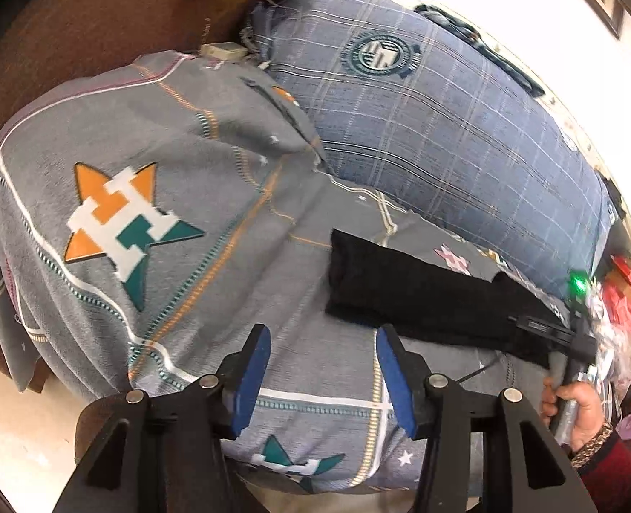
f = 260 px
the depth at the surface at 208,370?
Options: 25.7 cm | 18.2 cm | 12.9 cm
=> 18.2 cm
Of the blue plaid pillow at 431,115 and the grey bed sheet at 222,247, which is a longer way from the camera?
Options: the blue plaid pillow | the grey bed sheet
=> the blue plaid pillow
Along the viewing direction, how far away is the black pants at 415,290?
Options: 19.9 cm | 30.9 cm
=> 30.9 cm
